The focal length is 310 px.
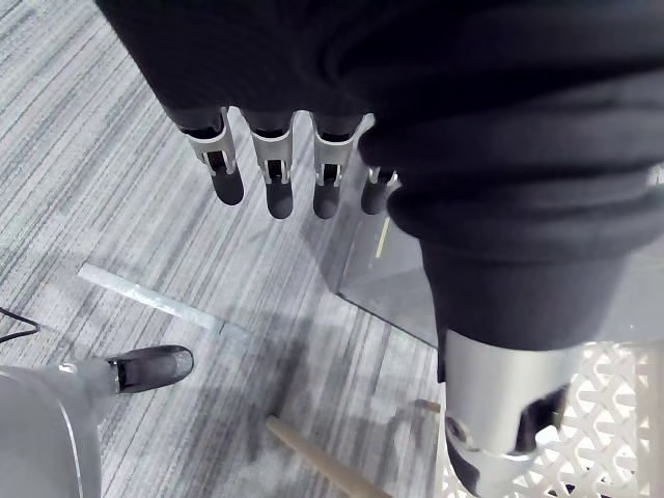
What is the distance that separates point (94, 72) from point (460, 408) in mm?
800

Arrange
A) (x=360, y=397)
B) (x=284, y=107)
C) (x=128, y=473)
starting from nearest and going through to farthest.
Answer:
(x=284, y=107) < (x=128, y=473) < (x=360, y=397)

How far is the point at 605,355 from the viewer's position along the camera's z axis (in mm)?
317

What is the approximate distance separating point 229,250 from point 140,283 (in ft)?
0.513

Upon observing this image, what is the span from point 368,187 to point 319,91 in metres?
0.073

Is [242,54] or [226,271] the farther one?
[226,271]

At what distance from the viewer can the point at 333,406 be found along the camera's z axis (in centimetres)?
62.5

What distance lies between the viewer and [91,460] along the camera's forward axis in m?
0.225

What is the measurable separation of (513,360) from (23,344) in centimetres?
64.9

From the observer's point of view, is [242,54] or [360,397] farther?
[360,397]

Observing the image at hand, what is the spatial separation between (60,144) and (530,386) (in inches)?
28.91

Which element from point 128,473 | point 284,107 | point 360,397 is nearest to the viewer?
point 284,107

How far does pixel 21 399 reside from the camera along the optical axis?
204 mm

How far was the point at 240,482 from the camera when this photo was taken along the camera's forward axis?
1.733 ft

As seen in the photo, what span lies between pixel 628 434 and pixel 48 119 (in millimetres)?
899

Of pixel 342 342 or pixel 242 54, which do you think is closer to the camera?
pixel 242 54

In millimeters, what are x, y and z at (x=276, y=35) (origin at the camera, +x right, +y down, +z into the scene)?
(-11, -40, 55)

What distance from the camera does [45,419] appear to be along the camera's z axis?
0.208 m

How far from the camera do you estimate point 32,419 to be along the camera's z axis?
20.1 centimetres

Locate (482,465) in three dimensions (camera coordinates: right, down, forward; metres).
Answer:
(0.033, 0.047, 0.072)

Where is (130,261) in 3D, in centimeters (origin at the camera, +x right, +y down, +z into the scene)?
(-36.0, 0.4, 53.8)

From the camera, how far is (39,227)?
50.0cm

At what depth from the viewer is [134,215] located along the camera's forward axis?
556 mm
